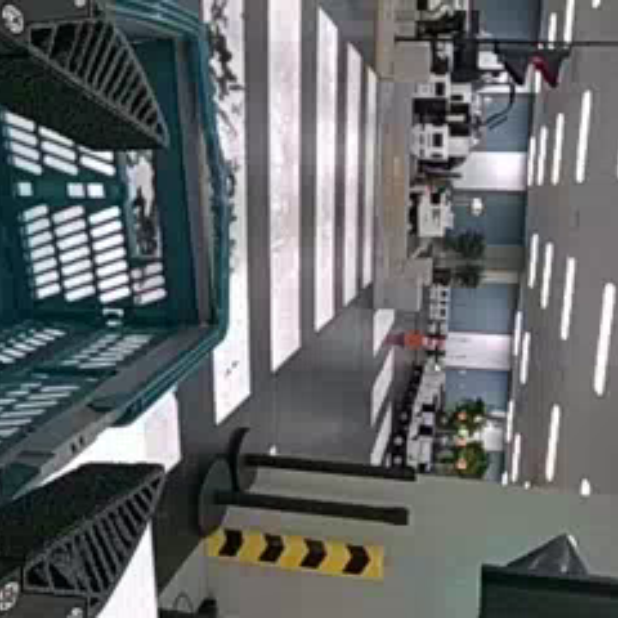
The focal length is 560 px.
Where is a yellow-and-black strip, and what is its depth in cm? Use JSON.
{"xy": [287, 552], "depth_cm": 239.6}
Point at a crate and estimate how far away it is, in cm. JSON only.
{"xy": [68, 330], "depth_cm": 37.6}
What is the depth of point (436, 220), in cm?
903.7
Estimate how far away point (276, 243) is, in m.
3.14
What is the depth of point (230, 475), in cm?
256.6
